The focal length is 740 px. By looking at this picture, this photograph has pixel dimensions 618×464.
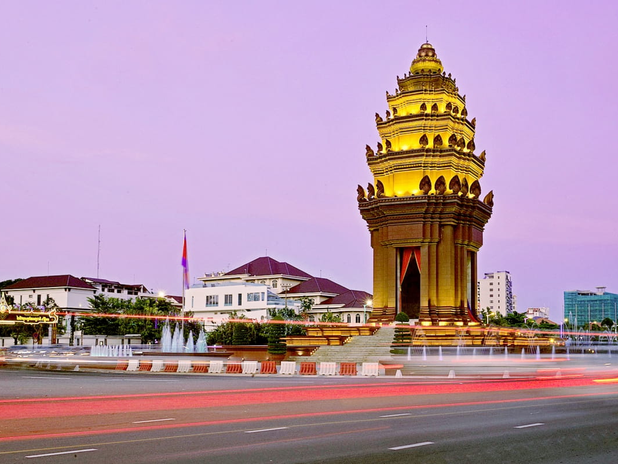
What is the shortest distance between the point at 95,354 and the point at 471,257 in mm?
33055

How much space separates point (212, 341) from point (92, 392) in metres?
52.9

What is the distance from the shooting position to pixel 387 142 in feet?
204

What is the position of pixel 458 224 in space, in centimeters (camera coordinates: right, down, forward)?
(1176, -57, 5805)

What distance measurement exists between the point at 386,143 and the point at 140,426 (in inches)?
1941

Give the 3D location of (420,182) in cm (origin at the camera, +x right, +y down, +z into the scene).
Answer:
(878, -386, 5828)

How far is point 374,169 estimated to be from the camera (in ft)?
204

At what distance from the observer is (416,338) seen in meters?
52.0

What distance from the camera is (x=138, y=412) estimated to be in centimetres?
1807

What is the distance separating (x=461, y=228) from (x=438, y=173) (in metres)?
4.87

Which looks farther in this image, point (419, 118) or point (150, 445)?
point (419, 118)

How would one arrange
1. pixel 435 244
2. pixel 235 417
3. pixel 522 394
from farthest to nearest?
pixel 435 244
pixel 522 394
pixel 235 417

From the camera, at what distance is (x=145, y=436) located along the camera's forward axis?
1370 cm

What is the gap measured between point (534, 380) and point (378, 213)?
28.6 m

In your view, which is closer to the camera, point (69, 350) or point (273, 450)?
point (273, 450)

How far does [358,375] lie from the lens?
3787cm

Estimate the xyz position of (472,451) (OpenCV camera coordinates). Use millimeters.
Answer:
(2684, 3589, 12078)

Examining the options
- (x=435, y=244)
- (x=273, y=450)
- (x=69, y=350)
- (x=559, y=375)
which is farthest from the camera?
(x=69, y=350)

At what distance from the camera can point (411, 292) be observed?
6281cm

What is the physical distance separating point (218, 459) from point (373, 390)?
50.9 ft

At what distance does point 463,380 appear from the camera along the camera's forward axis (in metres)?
33.3

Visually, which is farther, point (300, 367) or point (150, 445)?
point (300, 367)

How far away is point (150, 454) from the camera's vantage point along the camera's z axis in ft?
38.6
